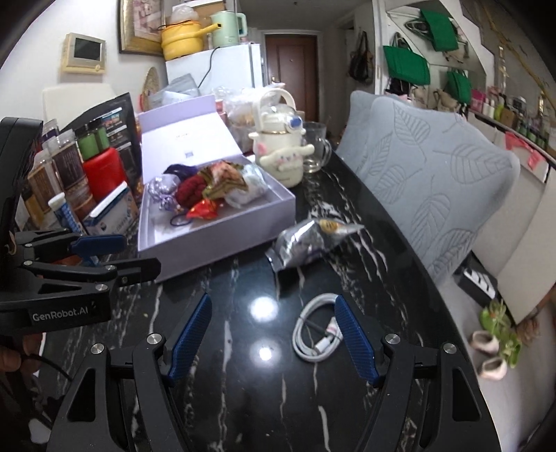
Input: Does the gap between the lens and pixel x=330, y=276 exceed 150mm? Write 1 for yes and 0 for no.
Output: 1
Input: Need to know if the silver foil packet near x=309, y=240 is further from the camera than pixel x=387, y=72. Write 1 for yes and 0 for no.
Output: 0
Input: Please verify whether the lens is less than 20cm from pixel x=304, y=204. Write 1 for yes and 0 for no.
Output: 0
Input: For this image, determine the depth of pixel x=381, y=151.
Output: Depth: 47.1cm.
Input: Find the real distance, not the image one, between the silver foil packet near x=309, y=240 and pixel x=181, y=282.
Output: It's about 17.2cm.
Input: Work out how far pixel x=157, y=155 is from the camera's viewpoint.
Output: Its depth is about 41.2cm.
